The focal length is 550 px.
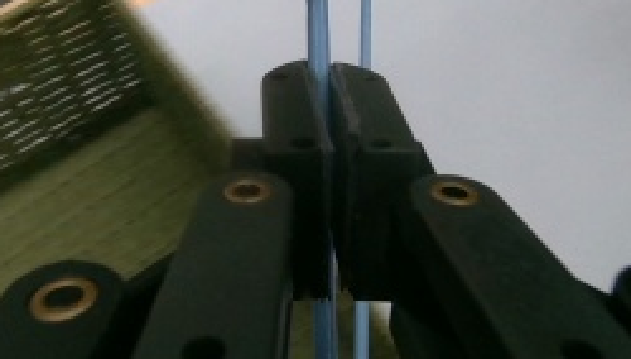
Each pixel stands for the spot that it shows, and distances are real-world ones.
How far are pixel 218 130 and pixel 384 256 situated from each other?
7.97 inches

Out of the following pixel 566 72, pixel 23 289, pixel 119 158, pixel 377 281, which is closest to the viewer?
pixel 23 289

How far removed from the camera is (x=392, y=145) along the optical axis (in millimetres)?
91

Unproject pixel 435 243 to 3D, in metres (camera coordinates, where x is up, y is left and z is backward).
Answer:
(-0.008, -0.016, -0.073)

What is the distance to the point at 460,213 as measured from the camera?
0.256 feet

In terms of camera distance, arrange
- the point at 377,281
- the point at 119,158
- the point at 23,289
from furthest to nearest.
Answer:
1. the point at 119,158
2. the point at 377,281
3. the point at 23,289

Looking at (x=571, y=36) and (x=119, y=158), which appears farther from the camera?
(x=571, y=36)

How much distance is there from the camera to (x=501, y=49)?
0.430 meters

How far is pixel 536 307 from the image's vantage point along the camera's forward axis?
0.062 meters

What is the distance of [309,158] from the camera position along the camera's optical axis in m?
0.090

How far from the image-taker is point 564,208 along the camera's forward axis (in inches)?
14.60

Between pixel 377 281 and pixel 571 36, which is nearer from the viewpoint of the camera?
pixel 377 281

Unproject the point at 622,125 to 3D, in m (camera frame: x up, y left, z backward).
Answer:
(0.039, -0.220, -0.403)

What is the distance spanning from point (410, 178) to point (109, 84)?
0.322 metres

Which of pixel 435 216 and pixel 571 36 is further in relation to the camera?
pixel 571 36

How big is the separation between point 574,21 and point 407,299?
1.420 ft

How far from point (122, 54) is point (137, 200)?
97mm

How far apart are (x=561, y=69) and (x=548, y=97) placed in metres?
0.030

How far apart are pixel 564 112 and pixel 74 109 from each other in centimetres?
34.7

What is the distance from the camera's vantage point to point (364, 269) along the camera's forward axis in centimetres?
9.5

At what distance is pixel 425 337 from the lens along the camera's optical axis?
0.081 m

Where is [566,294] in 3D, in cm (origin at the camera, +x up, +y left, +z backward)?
(-1.3, -2.8, -6.4)

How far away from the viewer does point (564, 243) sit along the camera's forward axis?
1.181 feet
